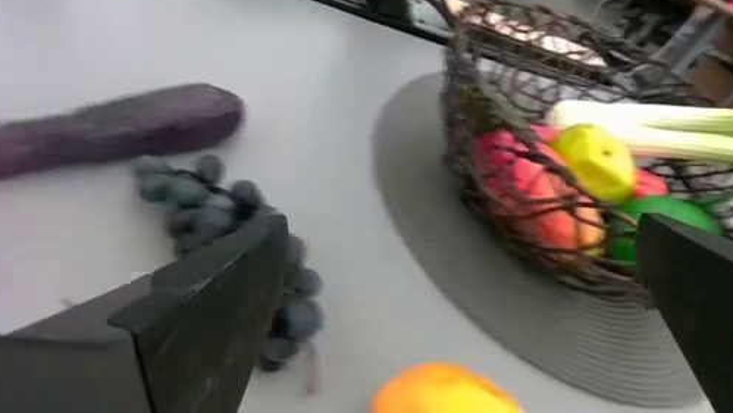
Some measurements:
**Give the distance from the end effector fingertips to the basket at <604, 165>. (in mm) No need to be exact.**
Around 283 mm

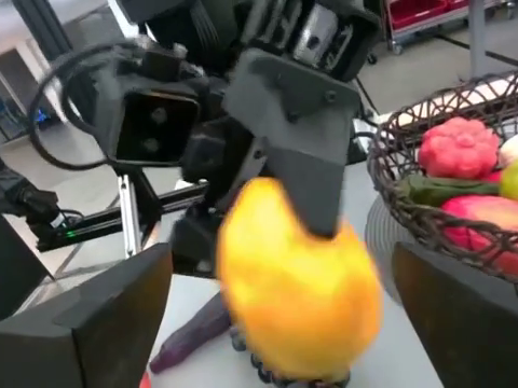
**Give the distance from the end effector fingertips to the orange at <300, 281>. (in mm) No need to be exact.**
Around 12 mm

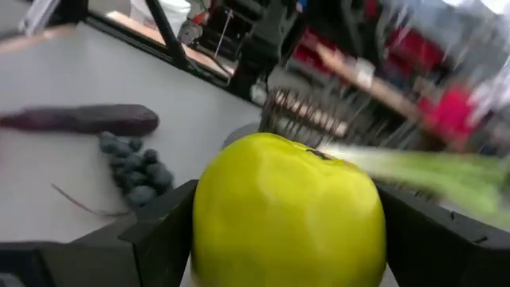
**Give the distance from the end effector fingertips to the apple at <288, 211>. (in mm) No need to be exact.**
Around 37 mm

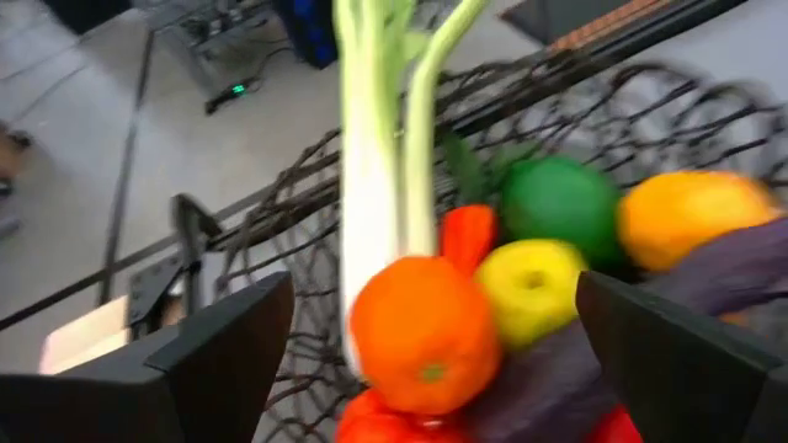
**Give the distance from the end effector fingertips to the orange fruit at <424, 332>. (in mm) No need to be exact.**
Around 53 mm

